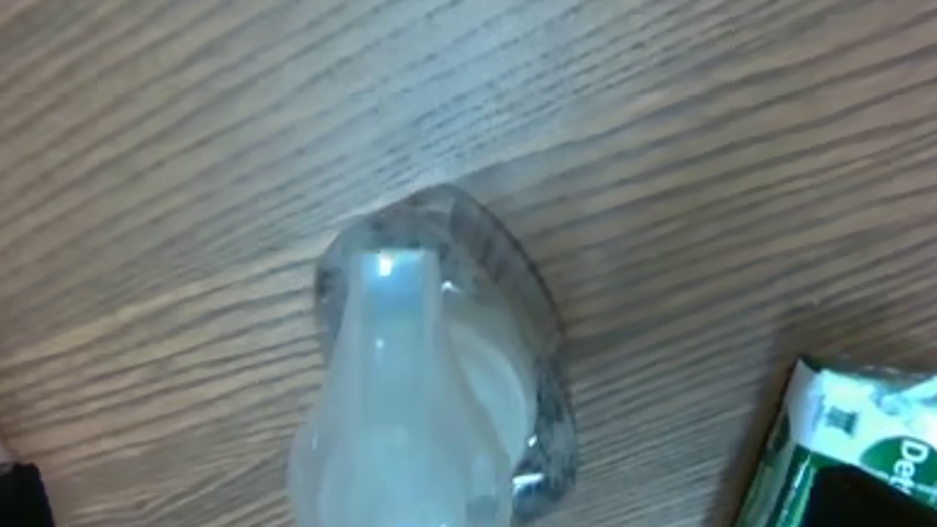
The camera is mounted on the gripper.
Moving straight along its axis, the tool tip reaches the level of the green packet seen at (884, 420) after 12.2 cm.
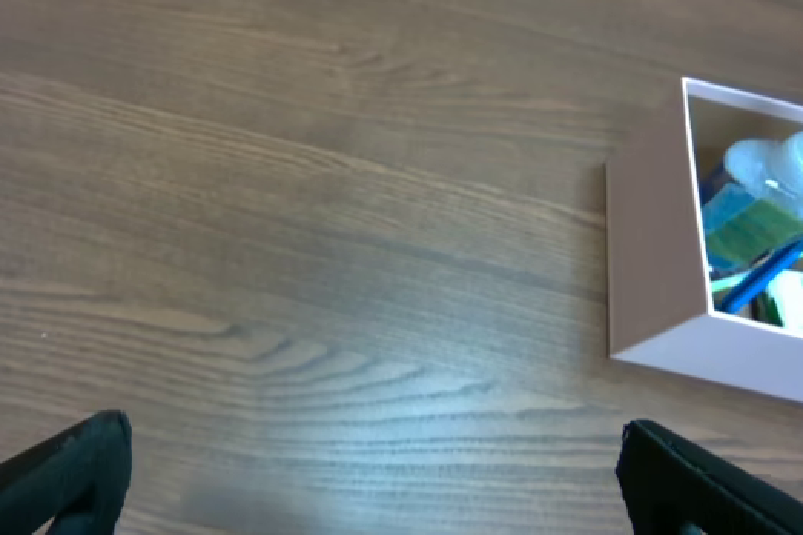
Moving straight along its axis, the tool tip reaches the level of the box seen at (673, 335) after 18.4 cm.
